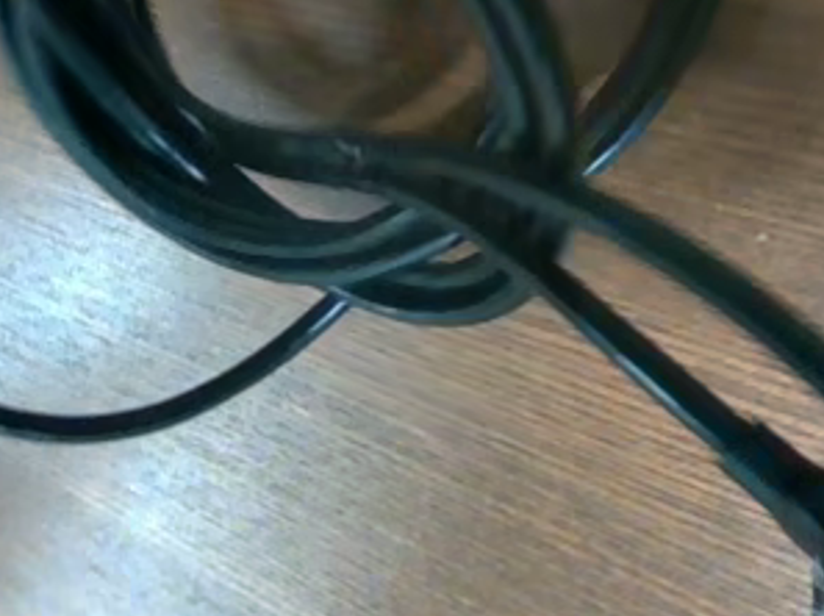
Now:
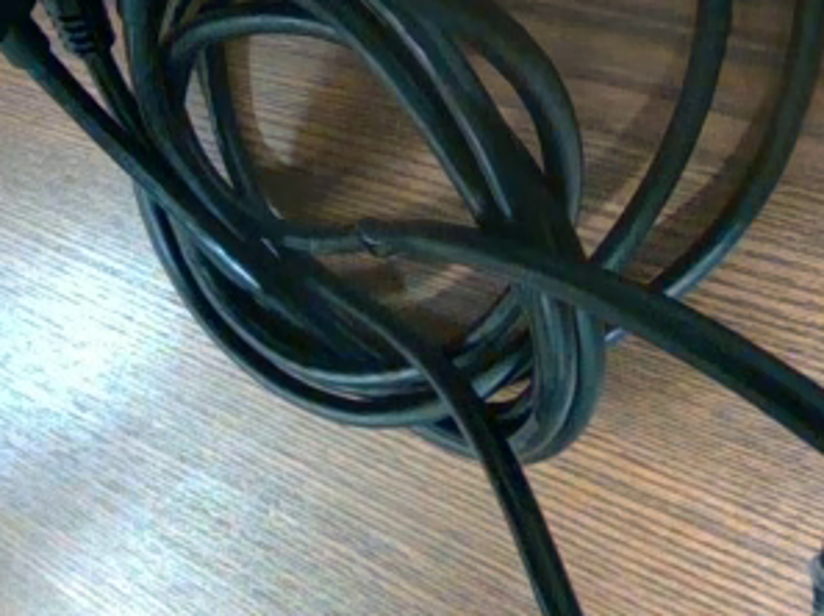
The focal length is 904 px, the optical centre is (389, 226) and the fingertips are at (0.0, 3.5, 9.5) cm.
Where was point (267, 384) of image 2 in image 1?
[268, 278]
